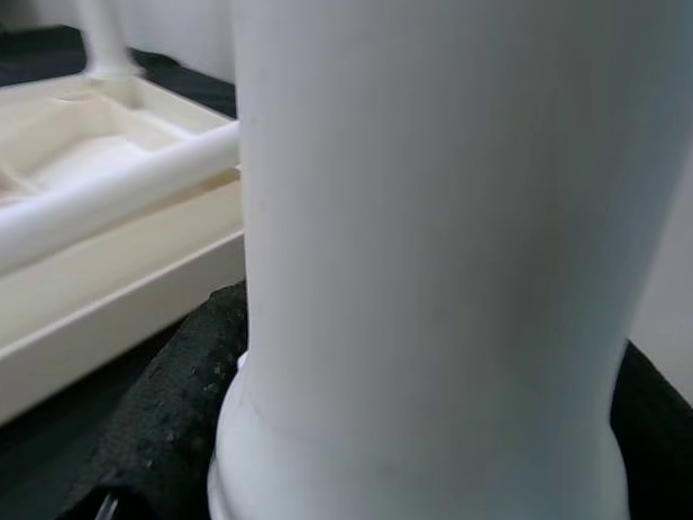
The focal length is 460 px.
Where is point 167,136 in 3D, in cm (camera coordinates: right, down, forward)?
(-15.4, -10.7, 39.3)

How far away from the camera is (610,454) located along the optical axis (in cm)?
6.7

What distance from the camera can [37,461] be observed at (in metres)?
0.18

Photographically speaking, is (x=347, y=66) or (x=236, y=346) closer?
(x=347, y=66)

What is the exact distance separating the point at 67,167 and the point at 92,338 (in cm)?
20.2

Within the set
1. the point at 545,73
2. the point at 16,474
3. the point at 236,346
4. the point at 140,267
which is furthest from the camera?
the point at 140,267

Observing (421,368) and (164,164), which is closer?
(421,368)

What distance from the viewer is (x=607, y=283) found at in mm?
62

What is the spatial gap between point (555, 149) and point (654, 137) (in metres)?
0.01

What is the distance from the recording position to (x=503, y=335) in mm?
60

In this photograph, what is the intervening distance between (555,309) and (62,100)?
447mm

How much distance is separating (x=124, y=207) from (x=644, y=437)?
9.80 inches

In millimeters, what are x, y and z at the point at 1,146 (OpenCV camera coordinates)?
(-255, -84, 336)

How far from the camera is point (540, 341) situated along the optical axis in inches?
2.43

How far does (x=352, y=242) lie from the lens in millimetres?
56

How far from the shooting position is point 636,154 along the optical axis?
54mm

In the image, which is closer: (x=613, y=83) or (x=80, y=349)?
(x=613, y=83)

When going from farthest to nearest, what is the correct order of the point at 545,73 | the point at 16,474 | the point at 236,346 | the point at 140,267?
the point at 140,267 > the point at 16,474 > the point at 236,346 > the point at 545,73

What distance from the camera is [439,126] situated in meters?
0.05

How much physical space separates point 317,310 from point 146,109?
434 mm

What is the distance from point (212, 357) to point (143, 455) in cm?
1.6

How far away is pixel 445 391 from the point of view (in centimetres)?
6.1

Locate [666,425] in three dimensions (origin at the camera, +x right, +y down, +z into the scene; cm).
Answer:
(4.2, 2.2, 6.0)
